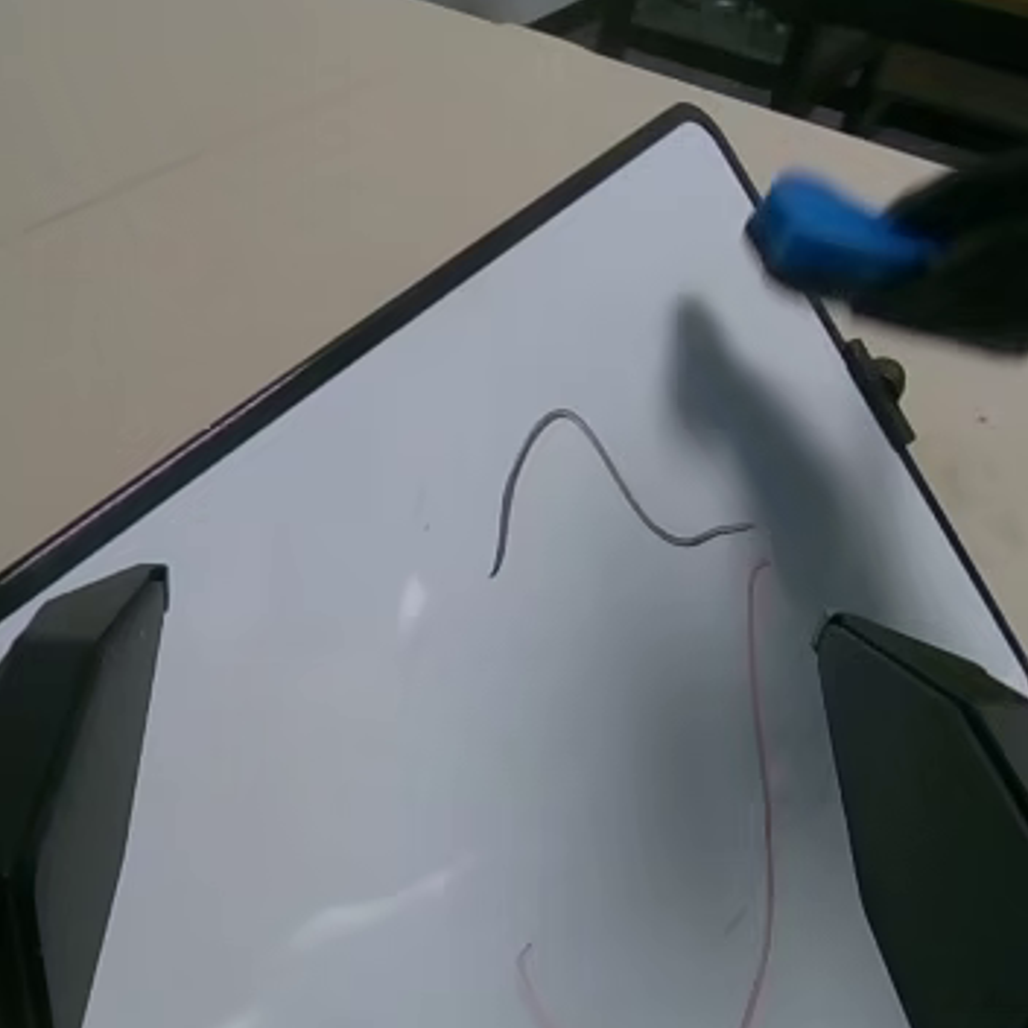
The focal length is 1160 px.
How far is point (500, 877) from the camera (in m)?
0.18
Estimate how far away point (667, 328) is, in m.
0.23
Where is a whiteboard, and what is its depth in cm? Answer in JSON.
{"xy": [451, 810], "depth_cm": 17.3}
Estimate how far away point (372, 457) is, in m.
0.17
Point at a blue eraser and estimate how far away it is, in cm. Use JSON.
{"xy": [822, 246], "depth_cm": 25.4}
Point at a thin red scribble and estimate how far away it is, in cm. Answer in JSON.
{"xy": [530, 994], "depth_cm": 17.8}
